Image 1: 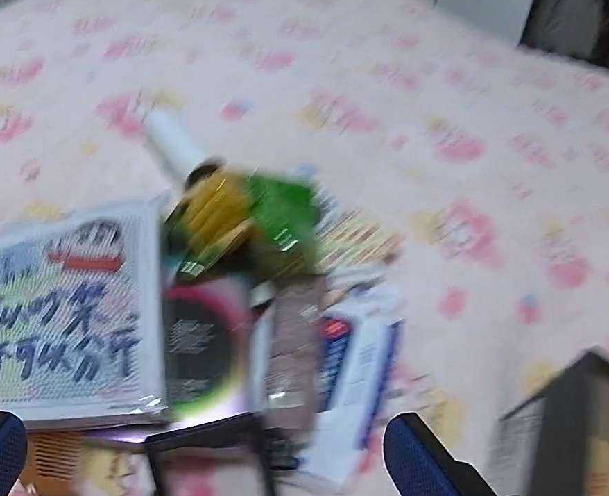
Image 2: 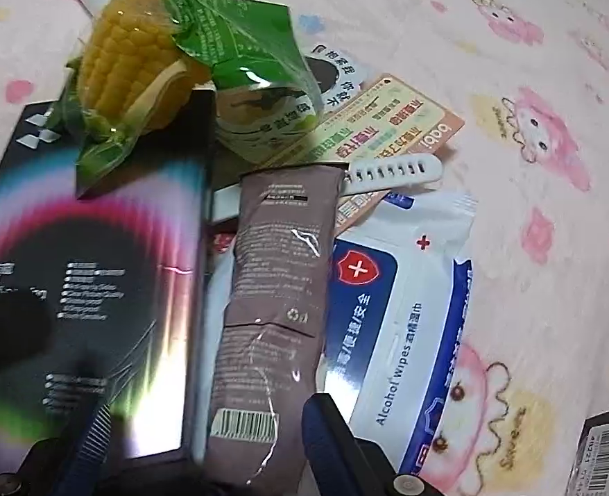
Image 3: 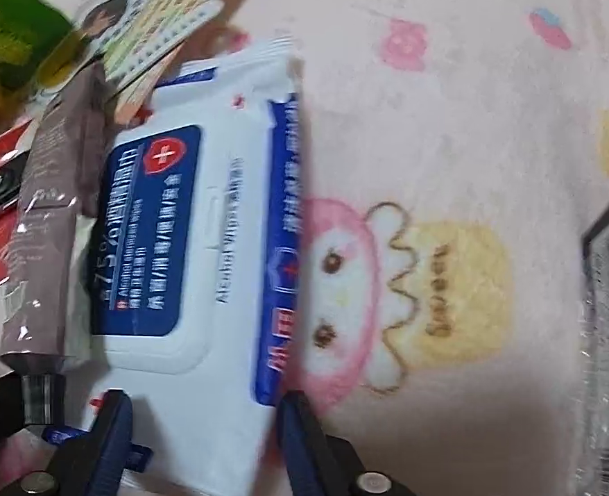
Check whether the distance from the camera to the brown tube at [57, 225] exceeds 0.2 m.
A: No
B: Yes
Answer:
A
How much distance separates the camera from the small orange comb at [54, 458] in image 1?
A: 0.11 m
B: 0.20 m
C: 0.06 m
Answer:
B
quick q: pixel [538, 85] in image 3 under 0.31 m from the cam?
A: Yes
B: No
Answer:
A
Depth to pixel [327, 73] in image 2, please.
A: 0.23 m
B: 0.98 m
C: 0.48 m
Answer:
A
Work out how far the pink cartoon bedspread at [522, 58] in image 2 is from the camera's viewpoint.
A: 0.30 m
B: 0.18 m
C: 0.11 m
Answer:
A
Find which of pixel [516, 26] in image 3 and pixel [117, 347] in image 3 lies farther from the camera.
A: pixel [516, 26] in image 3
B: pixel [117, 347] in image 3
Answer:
A
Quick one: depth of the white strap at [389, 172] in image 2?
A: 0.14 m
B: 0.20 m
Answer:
B
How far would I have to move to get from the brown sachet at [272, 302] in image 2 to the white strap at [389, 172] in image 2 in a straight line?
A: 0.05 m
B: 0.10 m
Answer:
B
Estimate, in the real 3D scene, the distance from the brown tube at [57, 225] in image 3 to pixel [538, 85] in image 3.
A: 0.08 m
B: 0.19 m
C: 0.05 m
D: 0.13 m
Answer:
B
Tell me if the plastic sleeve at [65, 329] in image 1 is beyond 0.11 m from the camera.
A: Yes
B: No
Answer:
A
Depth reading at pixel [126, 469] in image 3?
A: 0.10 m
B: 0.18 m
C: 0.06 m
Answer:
A
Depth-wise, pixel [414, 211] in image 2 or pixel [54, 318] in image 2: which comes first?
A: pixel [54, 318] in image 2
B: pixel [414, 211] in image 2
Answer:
A
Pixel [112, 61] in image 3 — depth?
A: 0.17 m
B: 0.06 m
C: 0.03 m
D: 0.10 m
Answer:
A
